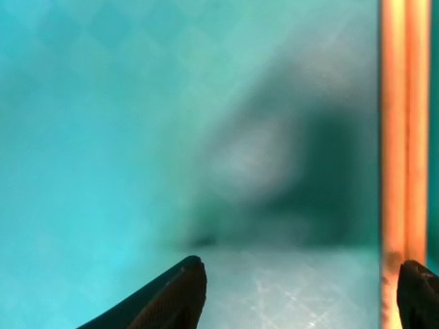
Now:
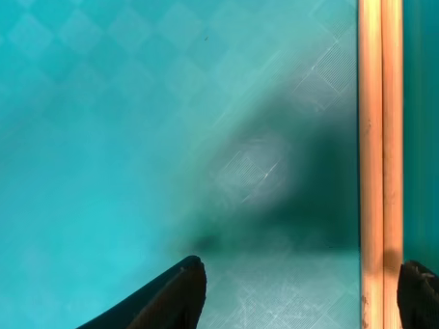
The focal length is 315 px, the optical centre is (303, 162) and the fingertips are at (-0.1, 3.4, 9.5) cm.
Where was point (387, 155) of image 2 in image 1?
[411, 129]
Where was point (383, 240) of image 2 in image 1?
[405, 218]
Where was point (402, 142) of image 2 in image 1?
[426, 115]
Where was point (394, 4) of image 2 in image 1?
out of view
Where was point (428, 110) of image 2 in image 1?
out of view
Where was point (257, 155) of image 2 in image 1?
[262, 137]
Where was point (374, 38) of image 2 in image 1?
[399, 1]
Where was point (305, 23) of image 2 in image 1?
out of view
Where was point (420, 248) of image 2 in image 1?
out of view
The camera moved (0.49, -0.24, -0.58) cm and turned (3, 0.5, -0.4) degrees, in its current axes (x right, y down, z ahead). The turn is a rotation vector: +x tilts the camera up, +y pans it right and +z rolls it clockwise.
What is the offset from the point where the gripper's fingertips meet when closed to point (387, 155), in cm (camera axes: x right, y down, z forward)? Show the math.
In image 1: (411, 129)
Lens distortion: small
With the camera's turn undone = (411, 129) rotated by (-3, -0.5, 0.4) degrees = (408, 146)
Shift in x = 408 − 387 = 21 px
Pixels from centre = 408 − 303 = 105 px
Depth = (focal length × move right − pixels from centre × move ahead) / shift = (315 × 0.49 − 105 × (-0.58)) / 21 = (154.35 − (-60.9)) / 21 = 215.25 / 21 = 10.2 cm
Right of the camera = (x − centre x) × depth / focal length = (387 − 303) × 10.2 / 315 = 2.7 cm
Down from the camera = (y − centre y) × depth / focal length = (155 − 162) × 10.2 / 315 = -0.2 cm
From the fingertips = (right, down, depth) − fingertips = (2.7, -0.2, 10.2) − (-0.1, 3.4, 9.5) = (2.8, -3.6, 0.7) cm
Would the fingertips close on that exact spot? no
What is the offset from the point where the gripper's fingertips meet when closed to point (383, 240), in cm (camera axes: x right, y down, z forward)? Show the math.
In image 1: (405, 218)
Lens distortion: small
With the camera's turn undone = (405, 218) rotated by (-3, -0.5, 0.4) degrees = (403, 236)
Shift in x = 403 − 383 = 20 px
Pixels from centre = 403 − 303 = 100 px
Depth = (focal length × move right − pixels from centre × move ahead) / shift = (315 × 0.49 − 100 × (-0.58)) / 20 = (154.35 − (-58)) / 20 = 212.35 / 20 = 10.6 cm
Right of the camera = (x − centre x) × depth / focal length = (383 − 303) × 10.6 / 315 = 2.7 cm
Down from the camera = (y − centre y) × depth / focal length = (240 − 162) × 10.6 / 315 = 2.6 cm
From the fingertips = (right, down, depth) − fingertips = (2.7, 2.6, 10.6) − (-0.1, 3.4, 9.5) = (2.8, -0.8, 1.1) cm
Would the fingertips close on that exact spot? maybe
